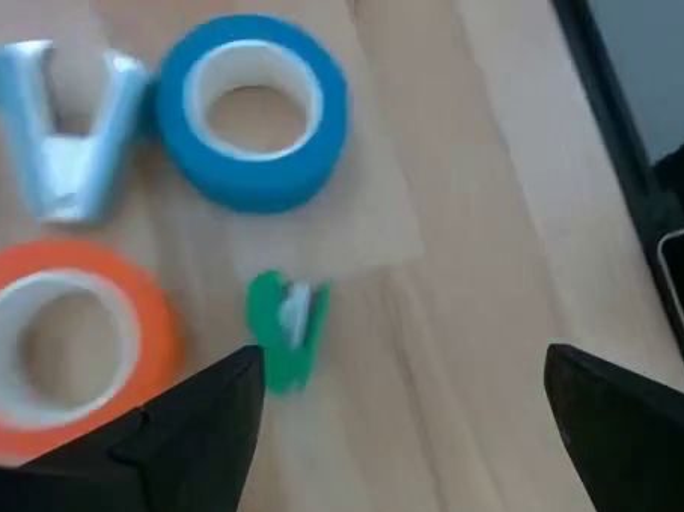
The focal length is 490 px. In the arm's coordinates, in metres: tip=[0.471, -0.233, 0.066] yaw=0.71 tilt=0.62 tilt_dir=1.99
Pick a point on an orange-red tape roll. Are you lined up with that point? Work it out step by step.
Orange-red tape roll: pixel (53, 347)
Going straight down, the gripper lands at: (354, 372)
Offset right in the picture ≈ -0.094 m
Offset up in the picture ≈ 0.007 m
Picture right, in the arm's axes = (cos(yaw), sin(yaw)) = (cos(0.71), sin(0.71)) = (0.758, 0.652)
Picture up, in the arm's axes = (-sin(yaw), cos(yaw)) = (-0.652, 0.758)
Move = offset right × picture right + offset up × picture up = -0.094 × (0.758, 0.652) + 0.007 × (-0.652, 0.758) = (-0.076, -0.056) m
Goal = tip + move = (0.471, -0.233) + (-0.076, -0.056) = (0.395, -0.289) m
Distance to move = √((-0.076)² + (-0.056)²) = 0.094 m
Lined up (within 0.02 m)? 0.094 ≥ 0.02, so no
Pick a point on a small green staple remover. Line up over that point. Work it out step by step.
Small green staple remover: pixel (287, 332)
Going straight down, the gripper lands at: (354, 372)
Offset right in the picture ≈ -0.024 m
Offset up in the picture ≈ 0.011 m
Picture right, in the arm's axes = (cos(yaw), sin(yaw)) = (cos(0.71), sin(0.71)) = (0.758, 0.652)
Picture up, in the arm's axes = (-sin(yaw), cos(yaw)) = (-0.652, 0.758)
Move = offset right × picture right + offset up × picture up = -0.024 × (0.758, 0.652) + 0.011 × (-0.652, 0.758) = (-0.025, -0.007) m
Goal = tip + move = (0.471, -0.233) + (-0.025, -0.007) = (0.446, -0.240) m
Distance to move = √((-0.025)² + (-0.007)²) = 0.026 m
Lined up before moving (within 0.02 m)? 0.026 ≥ 0.02, so no
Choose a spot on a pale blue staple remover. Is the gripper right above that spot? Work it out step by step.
Pale blue staple remover: pixel (64, 161)
Going straight down, the gripper lands at: (354, 372)
Offset right in the picture ≈ -0.093 m
Offset up in the picture ≈ 0.061 m
Picture right, in the arm's axes = (cos(yaw), sin(yaw)) = (cos(0.71), sin(0.71)) = (0.758, 0.652)
Picture up, in the arm's axes = (-sin(yaw), cos(yaw)) = (-0.652, 0.758)
Move = offset right × picture right + offset up × picture up = -0.093 × (0.758, 0.652) + 0.061 × (-0.652, 0.758) = (-0.110, -0.014) m
Goal = tip + move = (0.471, -0.233) + (-0.110, -0.014) = (0.361, -0.247) m
Distance to move = √((-0.110)² + (-0.014)²) = 0.111 m
Lined up (within 0.02 m)? 0.111 ≥ 0.02, so no
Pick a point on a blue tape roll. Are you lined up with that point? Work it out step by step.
Blue tape roll: pixel (252, 109)
Going straight down, the gripper lands at: (354, 372)
Offset right in the picture ≈ -0.038 m
Offset up in the picture ≈ 0.092 m
Picture right, in the arm's axes = (cos(yaw), sin(yaw)) = (cos(0.71), sin(0.71)) = (0.758, 0.652)
Picture up, in the arm's axes = (-sin(yaw), cos(yaw)) = (-0.652, 0.758)
Move = offset right × picture right + offset up × picture up = -0.038 × (0.758, 0.652) + 0.092 × (-0.652, 0.758) = (-0.089, 0.045) m
Goal = tip + move = (0.471, -0.233) + (-0.089, 0.045) = (0.382, -0.188) m
Distance to move = √((-0.089)² + 0.045²) = 0.100 m
Lined up (within 0.02 m)? 0.100 ≥ 0.02, so no
